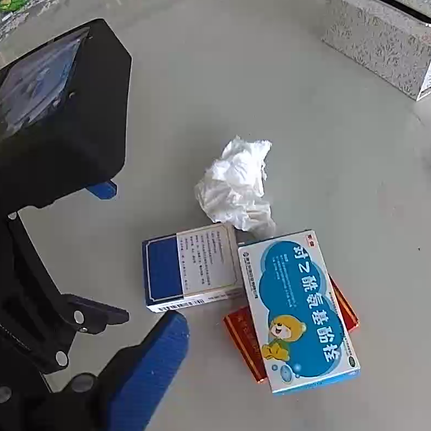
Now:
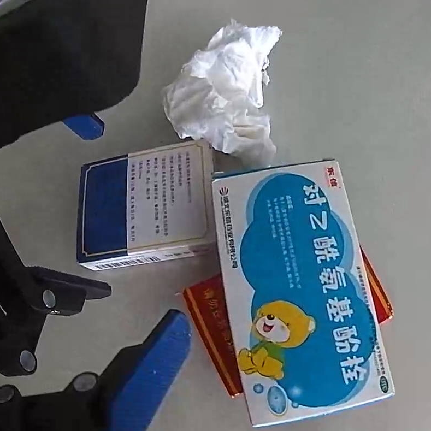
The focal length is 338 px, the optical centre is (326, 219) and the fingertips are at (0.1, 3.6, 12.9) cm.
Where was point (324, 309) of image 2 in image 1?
[311, 318]
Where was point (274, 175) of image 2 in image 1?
[275, 242]
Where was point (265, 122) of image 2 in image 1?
[266, 208]
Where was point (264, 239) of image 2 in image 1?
[272, 280]
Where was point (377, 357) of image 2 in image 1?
[345, 345]
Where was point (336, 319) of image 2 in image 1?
[318, 323]
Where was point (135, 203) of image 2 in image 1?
[185, 265]
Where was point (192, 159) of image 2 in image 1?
[221, 235]
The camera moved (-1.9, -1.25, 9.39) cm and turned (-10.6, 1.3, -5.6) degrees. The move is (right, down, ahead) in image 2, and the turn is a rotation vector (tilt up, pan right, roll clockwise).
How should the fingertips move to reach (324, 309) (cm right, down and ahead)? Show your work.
In image 1: (311, 318)
Lens distortion: small
With the camera's turn undone = (311, 318) rotated by (10.6, -1.3, 5.6) degrees = (298, 251)
Disparity in y = 251 - 309 = -58 px
Pixels from centre = 251 - 219 = 32 px
Depth = (focal length * move down - pixels from centre * move ahead) / disparity = (338 * (-1.25) - 32 * 9.39) / (-58) = (-422.5 - 300.48) / (-58) = -722.98 / (-58) = 12.5 cm
Right of the camera = (x - centre x) * depth / focal length = (324 - 326) * 12.5 / 338 = -0.1 cm
Down from the camera = (y - centre y) * depth / focal length = (309 - 219) * 12.5 / 338 = 3.3 cm
Offset = (right, down, depth) - fingertips = (-0.1, 3.3, 12.5) - (0.1, 3.6, 12.9) = (-0.2, -0.3, -0.4) cm
Would the fingertips close on that exact spot? yes
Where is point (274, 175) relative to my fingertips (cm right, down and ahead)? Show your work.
In image 1: (275, 242)
Lens distortion: small
With the camera's turn undone = (275, 242) rotated by (10.6, -1.3, 5.6) degrees = (268, 174)
Disparity in x = 268 - 274 = -6 px, too small to triangulate
Estimated depth ≈ 14.8 cm
Right of the camera = (x - centre x) * depth / focal length = (274 - 326) * 14.8 / 338 = -2.3 cm
Down from the camera = (y - centre y) * depth / focal length = (175 - 219) * 14.8 / 338 = -1.9 cm
Offset = (right, down, depth) - fingertips = (-2.3, -1.9, 14.8) - (0.1, 3.6, 12.9) = (-2.4, -5.5, 1.9) cm
Would the fingertips close on that exact spot? no
